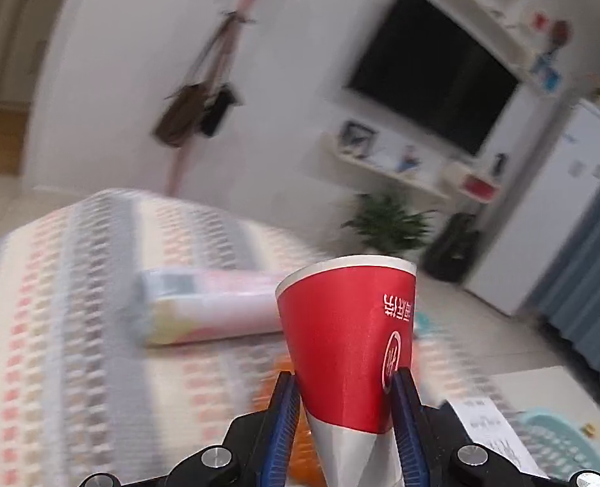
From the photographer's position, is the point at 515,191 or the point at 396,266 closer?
the point at 396,266

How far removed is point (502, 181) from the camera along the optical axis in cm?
260.7

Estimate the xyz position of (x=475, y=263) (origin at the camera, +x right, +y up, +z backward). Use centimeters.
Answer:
(128.0, -12.6, -268.0)

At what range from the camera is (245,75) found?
1.64 meters

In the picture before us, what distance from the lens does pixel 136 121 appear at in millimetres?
1565

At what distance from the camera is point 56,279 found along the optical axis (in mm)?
263

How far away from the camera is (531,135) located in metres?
2.46

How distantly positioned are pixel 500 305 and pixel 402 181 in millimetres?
1256

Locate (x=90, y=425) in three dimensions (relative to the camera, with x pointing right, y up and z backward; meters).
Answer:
(-0.124, -0.099, -0.186)

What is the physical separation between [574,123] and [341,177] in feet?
5.52

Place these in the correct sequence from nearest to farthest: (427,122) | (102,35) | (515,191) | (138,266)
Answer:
(138,266)
(102,35)
(427,122)
(515,191)

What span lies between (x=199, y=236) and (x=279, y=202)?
5.542ft

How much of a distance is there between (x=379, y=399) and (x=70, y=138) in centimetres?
180.3

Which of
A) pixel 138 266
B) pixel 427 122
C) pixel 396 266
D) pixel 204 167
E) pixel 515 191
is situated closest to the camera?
pixel 396 266

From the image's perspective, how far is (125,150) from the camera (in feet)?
5.30

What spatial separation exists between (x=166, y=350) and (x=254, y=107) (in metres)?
1.64

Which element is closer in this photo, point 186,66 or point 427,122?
point 186,66

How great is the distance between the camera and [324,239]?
7.520 ft

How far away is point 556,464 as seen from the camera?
20.39 inches

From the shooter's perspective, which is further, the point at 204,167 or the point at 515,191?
the point at 515,191

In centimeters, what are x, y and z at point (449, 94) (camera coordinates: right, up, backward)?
(79.8, 84.8, -197.3)

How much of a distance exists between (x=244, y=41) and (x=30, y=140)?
1.03 meters

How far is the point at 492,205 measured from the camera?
8.754 feet
